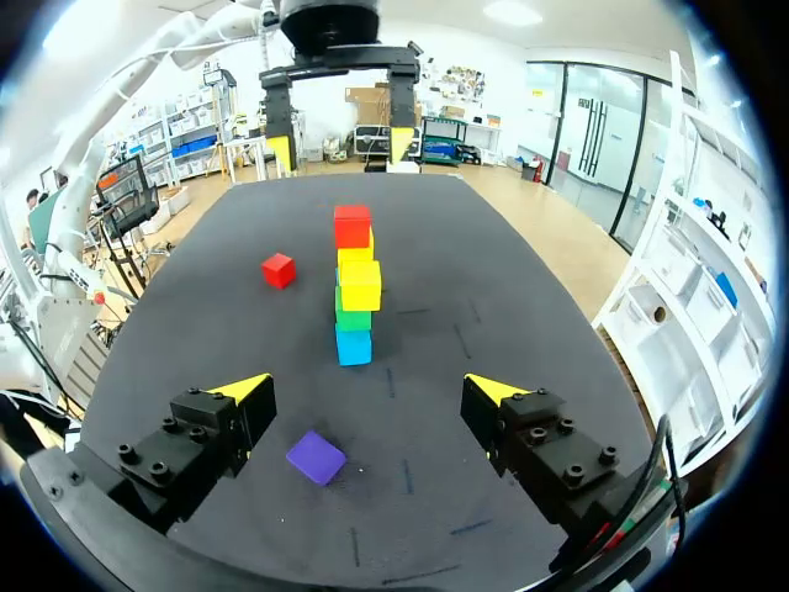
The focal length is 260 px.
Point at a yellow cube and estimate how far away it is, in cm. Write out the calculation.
Location: (360, 276)
Opposite edges: (360, 262), (360, 311)
Apparent span = 311 - 262 = 49 px
Real span: about 4.0 cm
Depth = focal length * real span / apparent span = 260 * 4.0 / 49 = 21.2 cm
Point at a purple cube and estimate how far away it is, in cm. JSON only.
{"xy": [313, 455], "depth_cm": 14.9}
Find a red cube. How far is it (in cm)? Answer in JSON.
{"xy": [277, 268], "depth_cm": 30.5}
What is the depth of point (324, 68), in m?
0.153
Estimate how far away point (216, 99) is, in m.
2.595
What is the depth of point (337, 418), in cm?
19.9
